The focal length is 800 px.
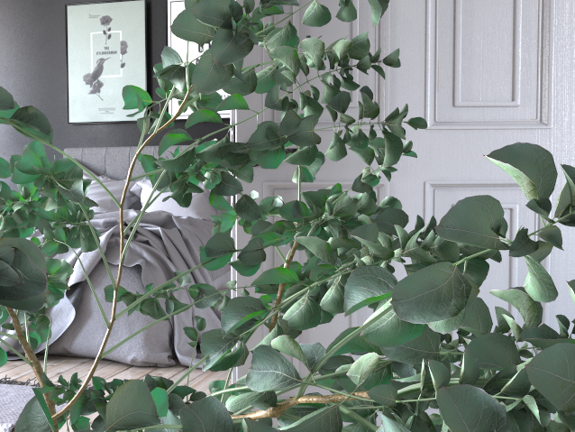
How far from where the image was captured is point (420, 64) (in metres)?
2.45

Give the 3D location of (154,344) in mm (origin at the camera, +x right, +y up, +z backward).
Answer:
(-673, -648, -3997)

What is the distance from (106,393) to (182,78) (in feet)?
9.94

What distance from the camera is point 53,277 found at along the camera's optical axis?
936mm

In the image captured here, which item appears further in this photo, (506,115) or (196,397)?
(506,115)

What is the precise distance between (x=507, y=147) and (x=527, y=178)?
0.07ft

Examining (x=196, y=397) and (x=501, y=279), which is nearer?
(x=196, y=397)

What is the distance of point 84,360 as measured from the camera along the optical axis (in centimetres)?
413

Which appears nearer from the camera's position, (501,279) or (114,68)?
(501,279)

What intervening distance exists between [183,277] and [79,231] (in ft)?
0.55

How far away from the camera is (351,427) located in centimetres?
49

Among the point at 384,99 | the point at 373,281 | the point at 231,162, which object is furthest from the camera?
the point at 384,99

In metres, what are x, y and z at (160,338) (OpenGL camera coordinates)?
(-0.65, -0.63, -4.03)

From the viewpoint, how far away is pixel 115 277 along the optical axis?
421 cm

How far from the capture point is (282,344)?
16.3 inches

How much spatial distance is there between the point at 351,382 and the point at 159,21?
22.8 feet

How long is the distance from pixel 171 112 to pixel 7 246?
6.83 m

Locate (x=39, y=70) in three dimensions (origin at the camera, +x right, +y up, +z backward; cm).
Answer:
(-230, 134, -733)

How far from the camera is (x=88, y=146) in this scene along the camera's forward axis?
7.24 meters

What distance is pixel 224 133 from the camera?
22.8 ft

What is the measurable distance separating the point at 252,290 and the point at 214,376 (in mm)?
1454

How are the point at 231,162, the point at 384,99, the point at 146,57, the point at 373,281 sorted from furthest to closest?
the point at 146,57
the point at 384,99
the point at 231,162
the point at 373,281

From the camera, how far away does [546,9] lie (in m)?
2.48
